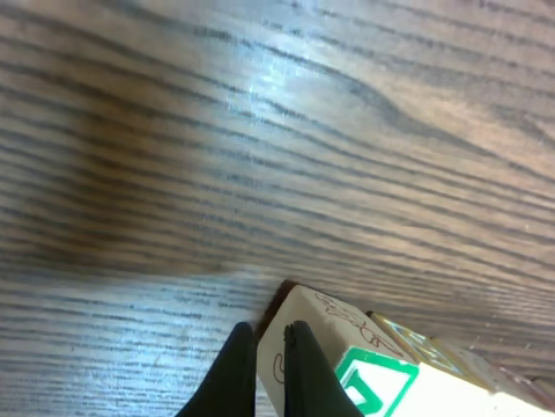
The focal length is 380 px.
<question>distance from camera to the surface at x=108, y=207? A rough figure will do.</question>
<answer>4 in.</answer>
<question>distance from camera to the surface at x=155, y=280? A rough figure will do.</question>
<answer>4 in.</answer>
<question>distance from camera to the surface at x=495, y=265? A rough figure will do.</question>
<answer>6 in.</answer>
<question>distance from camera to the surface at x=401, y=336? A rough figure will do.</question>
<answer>5 in.</answer>
